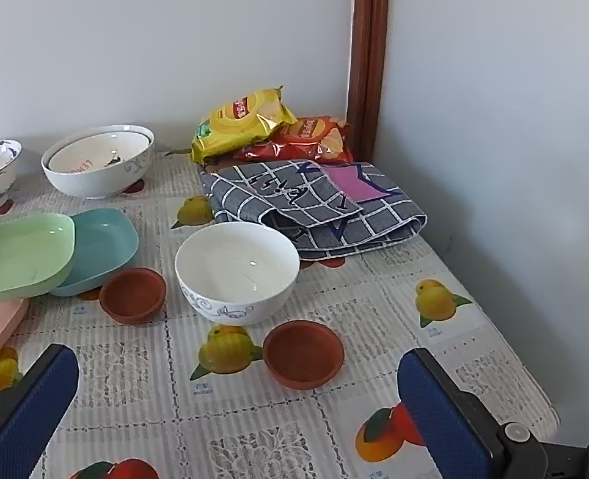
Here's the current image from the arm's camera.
Operator: Please report the distance between the lens and point (327, 157). Measure in cm. Write numbers in words.
Robot: fifty-nine centimetres
Operator: Kindly provide the distance between point (35, 98) and point (132, 292). Measure in cm. Write numbers in words.
Robot: forty-seven centimetres
Operator: What's the straight distance from point (465, 62) over to point (327, 157) in cm? Write numbers in words.
Robot: twenty-eight centimetres
Operator: Check whether the distance from the camera to point (289, 437) is below 10 centimetres. True or false?
Robot: false
